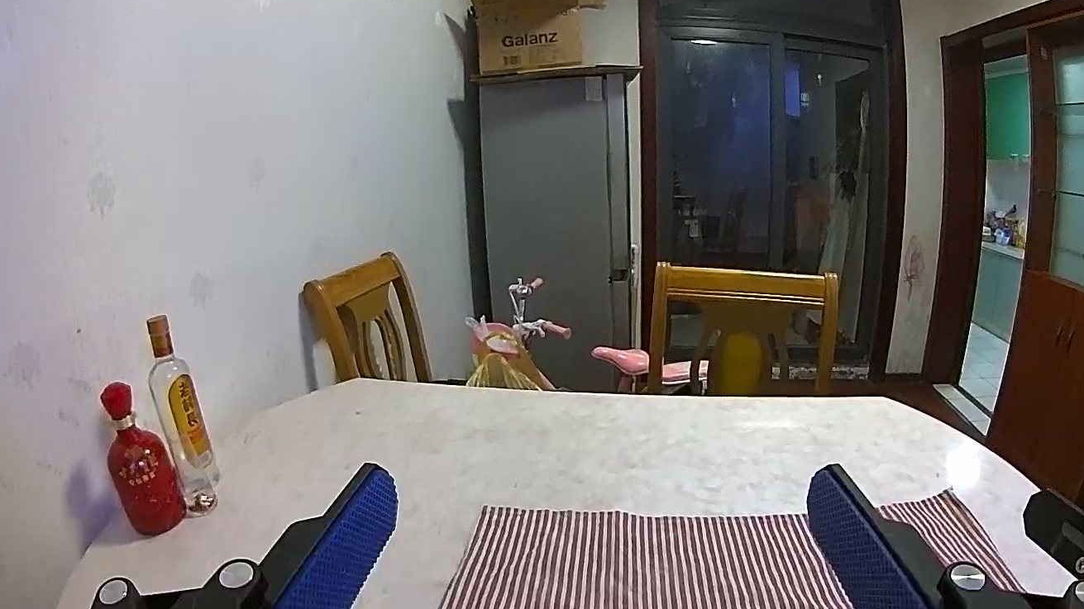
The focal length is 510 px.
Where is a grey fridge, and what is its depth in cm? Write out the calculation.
Location: (553, 228)
Endpoints: (484, 230), (630, 229)
Apparent size = sqrt((630 - 484)**2 + (230 - 229)**2) = 146 px
Real size ~ 57.2 cm
Distance = focal length * real size / apparent size = 510 * 57.2 / 146 = 199.8 cm
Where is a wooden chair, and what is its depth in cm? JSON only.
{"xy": [367, 319], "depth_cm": 114.0}
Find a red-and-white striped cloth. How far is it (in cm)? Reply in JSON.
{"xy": [644, 592], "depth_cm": 43.8}
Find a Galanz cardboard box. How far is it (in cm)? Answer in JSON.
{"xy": [532, 38], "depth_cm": 174.4}
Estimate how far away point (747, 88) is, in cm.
249.2
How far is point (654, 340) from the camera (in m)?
1.078
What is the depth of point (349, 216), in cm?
113.1
